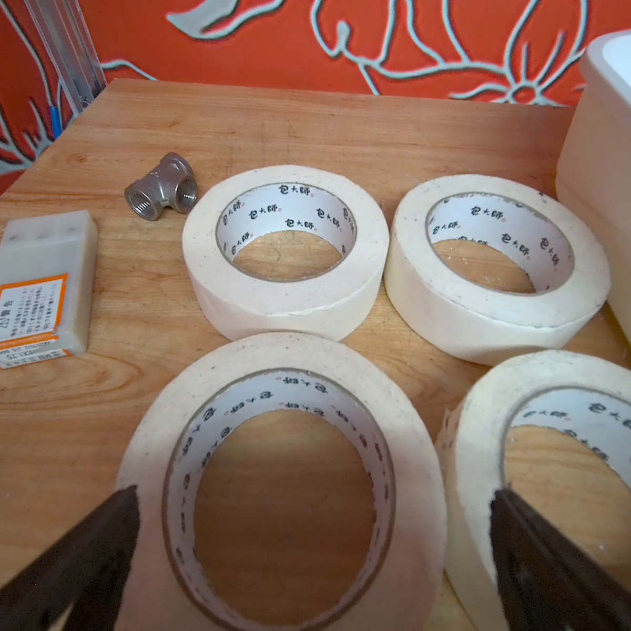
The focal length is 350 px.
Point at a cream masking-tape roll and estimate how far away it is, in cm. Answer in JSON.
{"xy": [273, 371], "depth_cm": 15.0}
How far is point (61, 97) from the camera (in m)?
0.387
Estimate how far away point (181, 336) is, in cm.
19.8
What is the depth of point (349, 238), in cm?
22.1
